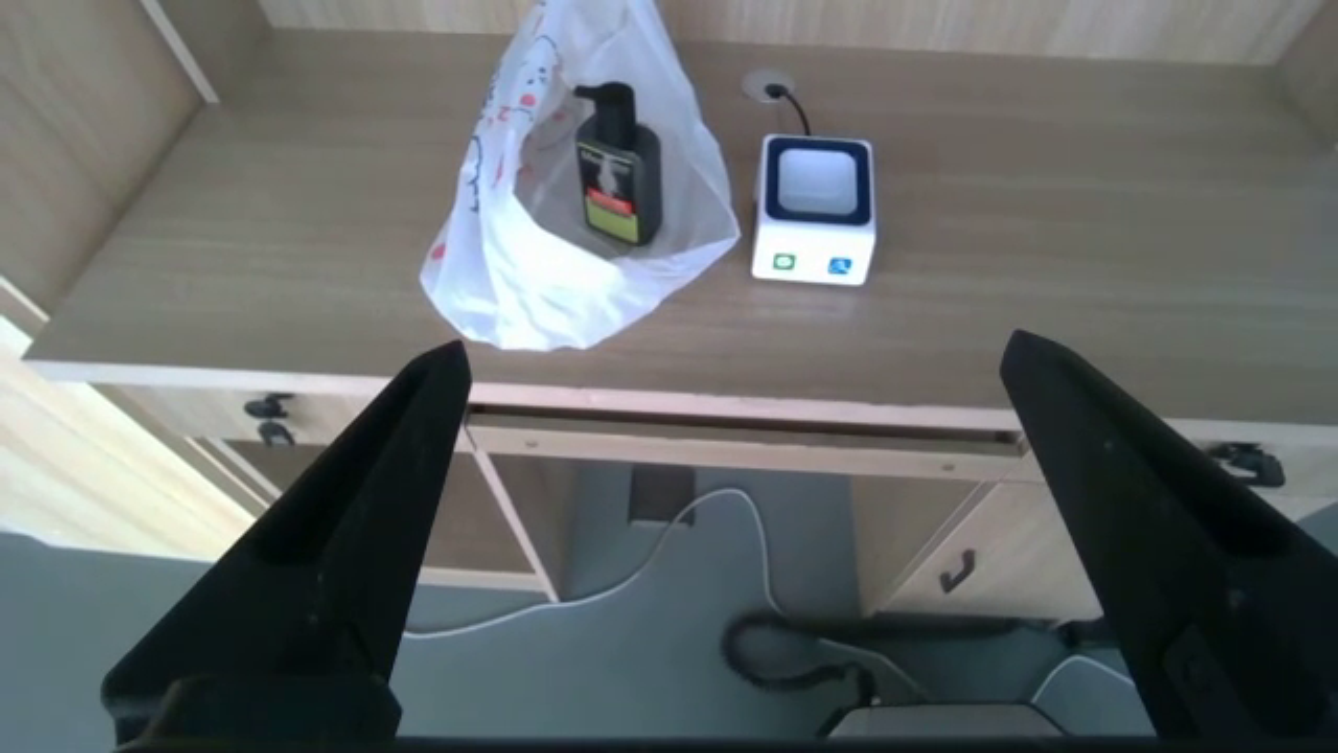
Can I get the width of the bottle (cm)? -> 6.6
Need to know how long the bottle is before moving on. (in cm) -> 12.7
